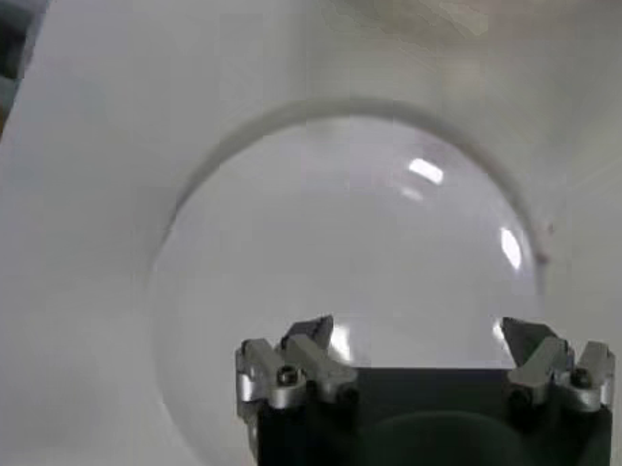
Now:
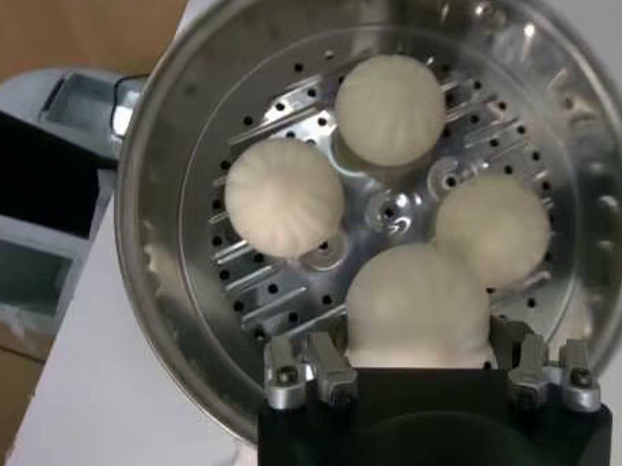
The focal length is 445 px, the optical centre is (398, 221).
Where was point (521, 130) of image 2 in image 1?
out of view
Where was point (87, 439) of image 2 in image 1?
[117, 67]
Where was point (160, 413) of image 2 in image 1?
[205, 49]
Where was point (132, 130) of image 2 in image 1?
out of view
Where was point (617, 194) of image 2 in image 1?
out of view
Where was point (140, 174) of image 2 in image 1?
out of view
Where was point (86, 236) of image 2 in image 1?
out of view
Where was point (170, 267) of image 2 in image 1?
out of view
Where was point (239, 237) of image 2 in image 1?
out of view
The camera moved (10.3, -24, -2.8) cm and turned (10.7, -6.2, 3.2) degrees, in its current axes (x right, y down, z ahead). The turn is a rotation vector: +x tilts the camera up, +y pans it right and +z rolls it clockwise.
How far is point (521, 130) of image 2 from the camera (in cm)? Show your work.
Same point in image 1: out of view, so can't triangulate
Depth by eye: about 33.2 cm
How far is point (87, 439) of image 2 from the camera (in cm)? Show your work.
Same point in image 1: (117, 67)
Lens distortion: small
With the camera's turn undone = (117, 67) rotated by (-10.7, 6.2, -3.2) degrees = (185, 174)
Parallax in y = 174 - 439 = -265 px
Pixels from centre = 174 - 221 = -47 px
Depth = (focal length * move down - pixels from centre * move ahead) / parallax = (445 * (-24) - (-47) * (-2.8)) / (-265) = (-10680 - 131.6) / (-265) = -10811.6 / (-265) = 40.8 cm
